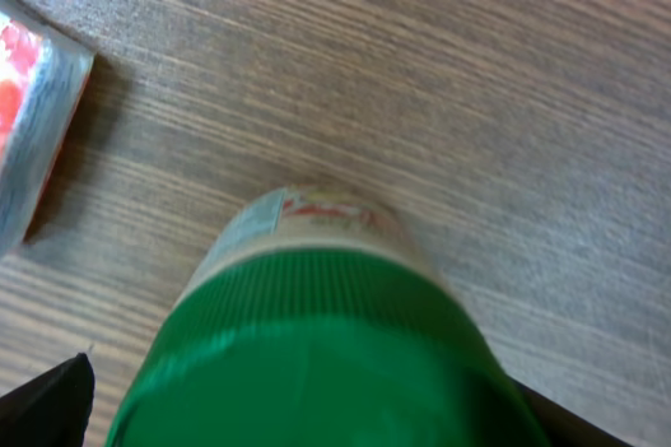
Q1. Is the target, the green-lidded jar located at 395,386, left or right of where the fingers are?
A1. right

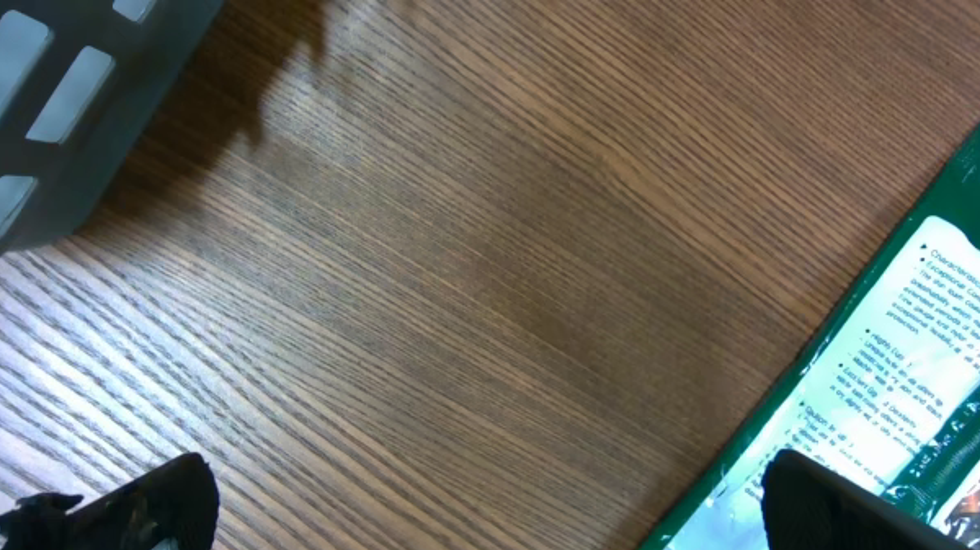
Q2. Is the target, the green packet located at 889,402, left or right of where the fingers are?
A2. right

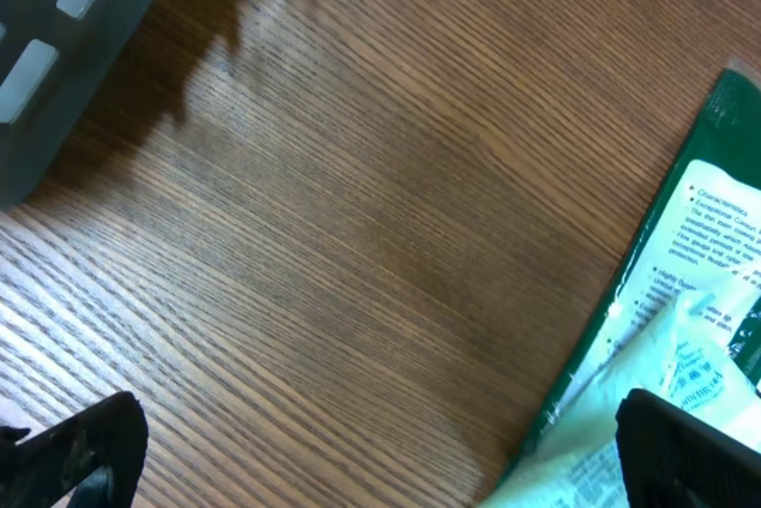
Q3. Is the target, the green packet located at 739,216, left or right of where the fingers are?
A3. right

